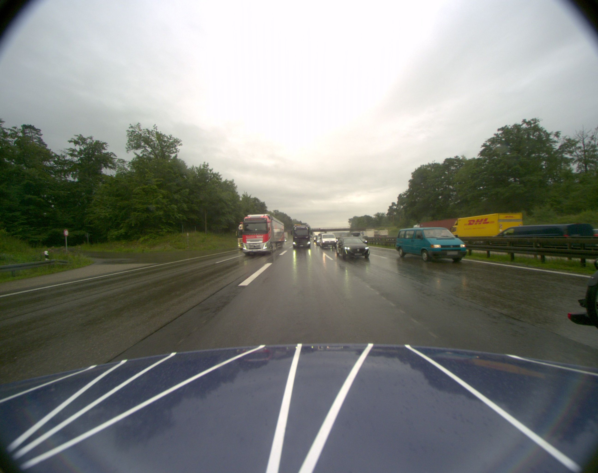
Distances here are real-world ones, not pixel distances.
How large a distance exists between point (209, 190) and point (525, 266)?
4083 cm

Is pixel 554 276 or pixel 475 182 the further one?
pixel 475 182

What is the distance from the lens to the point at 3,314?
206 inches

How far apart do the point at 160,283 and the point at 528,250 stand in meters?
16.0

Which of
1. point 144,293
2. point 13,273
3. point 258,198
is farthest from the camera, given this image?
point 258,198

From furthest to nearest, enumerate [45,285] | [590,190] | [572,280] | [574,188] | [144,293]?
[574,188]
[590,190]
[45,285]
[144,293]
[572,280]

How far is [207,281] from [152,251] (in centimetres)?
2572

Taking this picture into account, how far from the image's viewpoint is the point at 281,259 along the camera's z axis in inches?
609

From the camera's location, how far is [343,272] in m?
9.43

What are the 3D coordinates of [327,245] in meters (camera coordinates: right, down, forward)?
(3.41, 0.81, 26.45)

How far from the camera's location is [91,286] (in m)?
8.37

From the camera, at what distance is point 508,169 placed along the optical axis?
4396 centimetres

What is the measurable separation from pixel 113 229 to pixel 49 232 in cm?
1933

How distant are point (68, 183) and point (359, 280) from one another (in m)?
69.3

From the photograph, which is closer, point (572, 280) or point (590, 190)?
point (572, 280)

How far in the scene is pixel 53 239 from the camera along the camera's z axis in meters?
44.1

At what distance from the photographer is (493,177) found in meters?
46.3

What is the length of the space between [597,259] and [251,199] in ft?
231

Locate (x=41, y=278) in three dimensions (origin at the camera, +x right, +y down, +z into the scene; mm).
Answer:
(-14090, 2143, 11454)

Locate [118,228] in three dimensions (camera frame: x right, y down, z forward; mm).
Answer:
(-29419, -1687, 33968)

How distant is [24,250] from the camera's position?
15.4 metres

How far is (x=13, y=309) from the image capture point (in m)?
5.61

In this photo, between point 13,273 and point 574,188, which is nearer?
point 13,273
